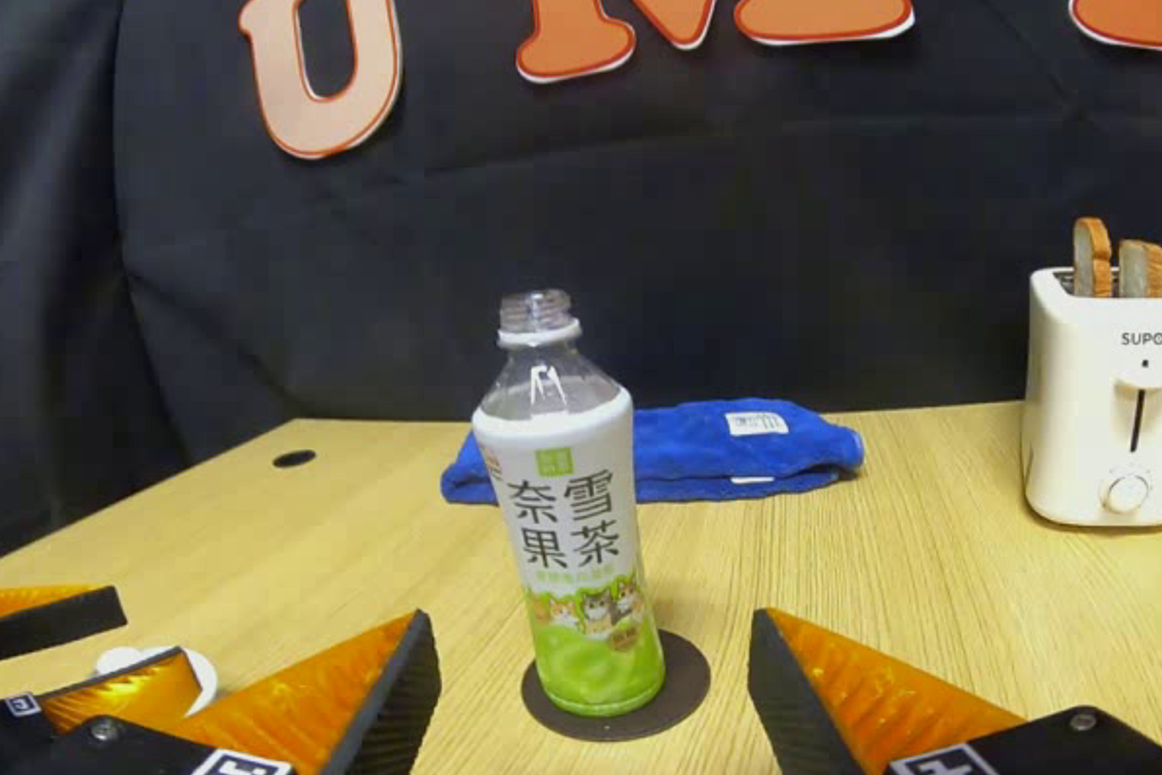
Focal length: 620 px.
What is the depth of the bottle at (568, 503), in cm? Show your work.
Real size ≈ 4.9 cm
Opposite edges: (500, 512), (636, 496)
Apparent size = √((636 − 500)² + (512 − 496)²) = 137 px
Depth = focal length × real size / apparent size = 620 × 4.9 / 137 = 22.2 cm
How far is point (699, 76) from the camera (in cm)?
47.7
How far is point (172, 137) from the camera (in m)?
0.76
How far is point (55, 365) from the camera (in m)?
0.70
